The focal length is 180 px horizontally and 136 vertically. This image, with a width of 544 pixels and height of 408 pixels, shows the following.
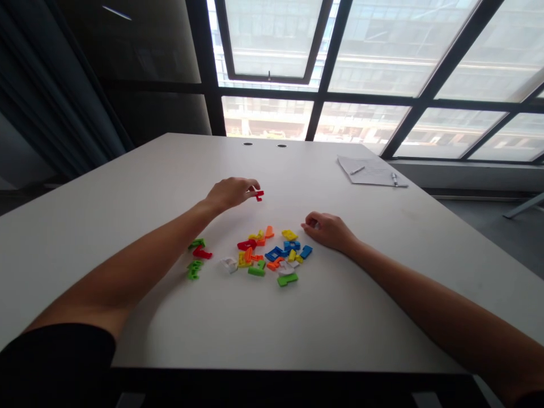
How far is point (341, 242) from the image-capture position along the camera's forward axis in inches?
14.95

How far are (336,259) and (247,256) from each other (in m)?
0.19

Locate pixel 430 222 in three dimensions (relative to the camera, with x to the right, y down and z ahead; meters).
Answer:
(0.456, 0.073, 0.514)

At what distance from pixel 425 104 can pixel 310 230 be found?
1.90 m

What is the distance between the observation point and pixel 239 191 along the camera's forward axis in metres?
0.39

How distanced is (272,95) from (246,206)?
135.2 centimetres

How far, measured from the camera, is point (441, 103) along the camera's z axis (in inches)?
56.37

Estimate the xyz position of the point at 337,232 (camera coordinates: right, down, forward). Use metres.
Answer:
(0.139, 0.082, 0.381)

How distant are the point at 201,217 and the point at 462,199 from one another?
257.0cm

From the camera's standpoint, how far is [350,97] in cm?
133.5

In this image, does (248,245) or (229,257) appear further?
(248,245)

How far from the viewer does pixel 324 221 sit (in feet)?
1.28

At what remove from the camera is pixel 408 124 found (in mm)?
1531

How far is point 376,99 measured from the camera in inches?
54.95

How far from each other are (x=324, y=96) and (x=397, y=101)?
2.118 ft

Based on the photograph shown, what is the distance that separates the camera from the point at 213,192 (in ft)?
1.28

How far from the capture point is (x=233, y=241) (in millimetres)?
401

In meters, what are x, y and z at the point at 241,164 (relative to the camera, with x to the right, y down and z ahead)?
(-0.247, -0.419, 1.404)

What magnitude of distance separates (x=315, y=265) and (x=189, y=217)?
276mm
